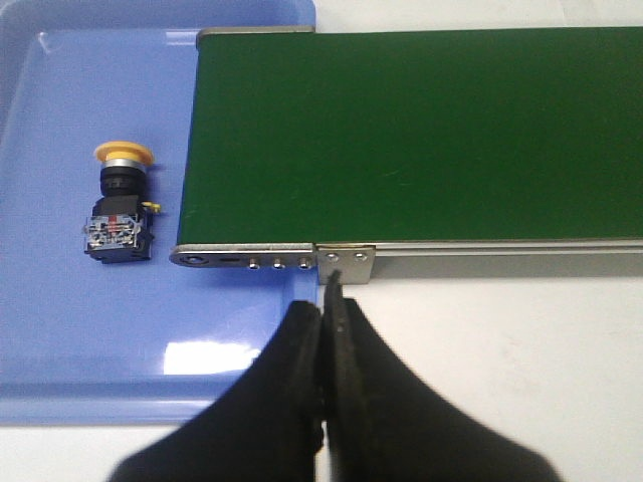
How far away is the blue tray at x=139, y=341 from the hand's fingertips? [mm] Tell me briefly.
About 234 millimetres straight-line.

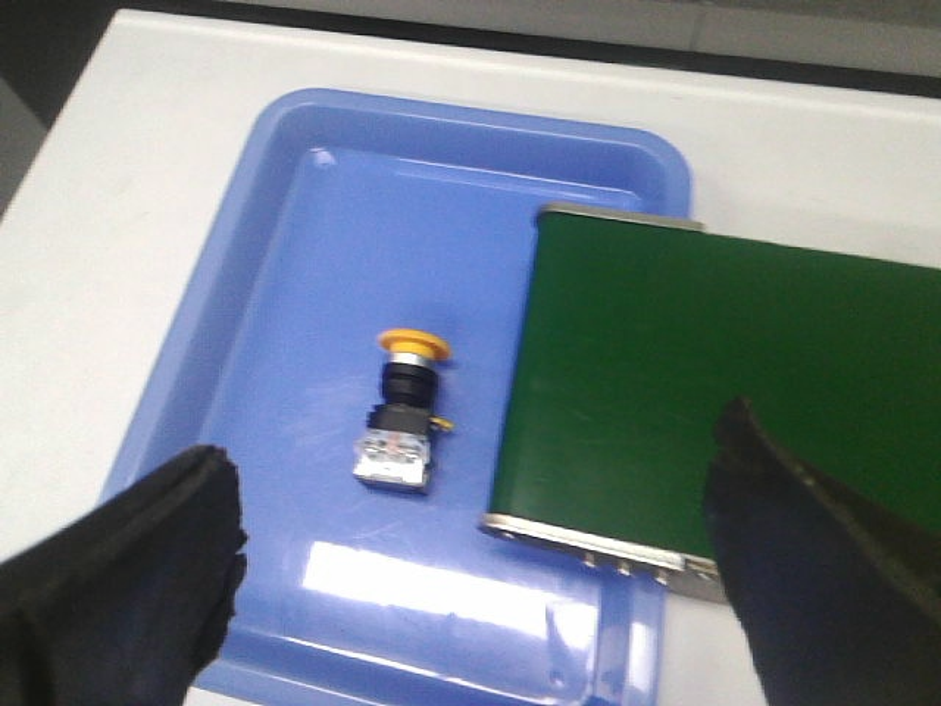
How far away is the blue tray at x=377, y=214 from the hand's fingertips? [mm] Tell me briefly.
About 336 millimetres straight-line.

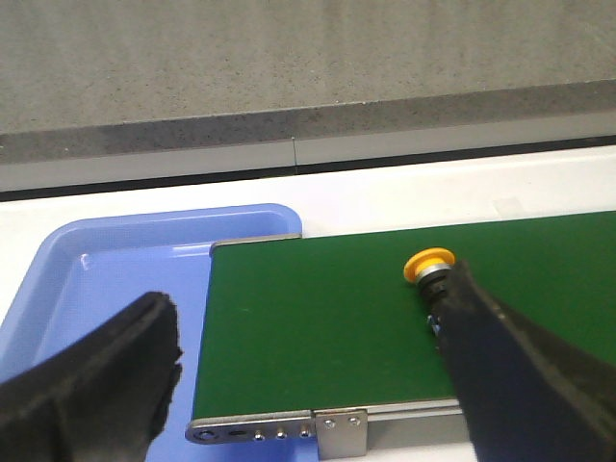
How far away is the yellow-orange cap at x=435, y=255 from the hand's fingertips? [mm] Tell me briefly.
About 247 millimetres straight-line.

